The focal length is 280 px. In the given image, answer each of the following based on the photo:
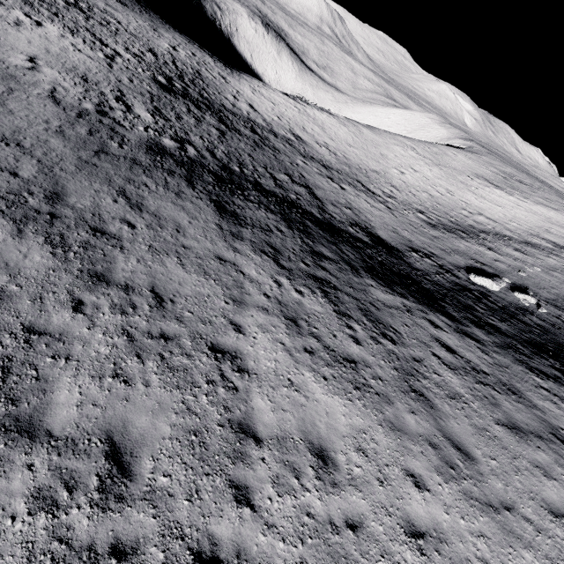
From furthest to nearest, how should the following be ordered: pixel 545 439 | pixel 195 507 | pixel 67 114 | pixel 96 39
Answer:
1. pixel 96 39
2. pixel 67 114
3. pixel 545 439
4. pixel 195 507

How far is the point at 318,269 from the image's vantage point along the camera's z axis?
12.7 meters

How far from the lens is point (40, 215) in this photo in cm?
885

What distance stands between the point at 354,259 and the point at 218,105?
22.5 meters

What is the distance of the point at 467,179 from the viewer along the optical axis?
3991 centimetres

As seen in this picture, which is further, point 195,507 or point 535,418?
point 535,418

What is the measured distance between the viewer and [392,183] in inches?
1291

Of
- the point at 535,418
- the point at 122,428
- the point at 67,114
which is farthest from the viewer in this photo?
the point at 67,114

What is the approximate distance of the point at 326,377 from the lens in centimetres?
812

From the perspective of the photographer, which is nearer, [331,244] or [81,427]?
[81,427]

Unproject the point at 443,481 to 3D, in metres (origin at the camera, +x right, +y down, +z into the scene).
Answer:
(3.88, 4.79, 6.77)

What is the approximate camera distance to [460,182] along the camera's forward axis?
126 feet

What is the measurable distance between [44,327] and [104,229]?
4.15 meters

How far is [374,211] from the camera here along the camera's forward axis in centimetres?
2388

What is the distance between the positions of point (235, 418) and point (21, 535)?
12.2 feet

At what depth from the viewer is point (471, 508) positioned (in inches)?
255

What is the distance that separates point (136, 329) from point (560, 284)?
93.6 feet

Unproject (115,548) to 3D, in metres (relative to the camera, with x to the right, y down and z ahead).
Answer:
(-2.63, 4.19, 4.43)

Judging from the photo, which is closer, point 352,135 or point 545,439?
point 545,439

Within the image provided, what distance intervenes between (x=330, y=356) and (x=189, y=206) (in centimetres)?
893

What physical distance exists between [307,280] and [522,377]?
8.95m

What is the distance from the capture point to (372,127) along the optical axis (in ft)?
150

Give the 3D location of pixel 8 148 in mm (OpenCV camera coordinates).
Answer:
(-10203, -4978, 10516)
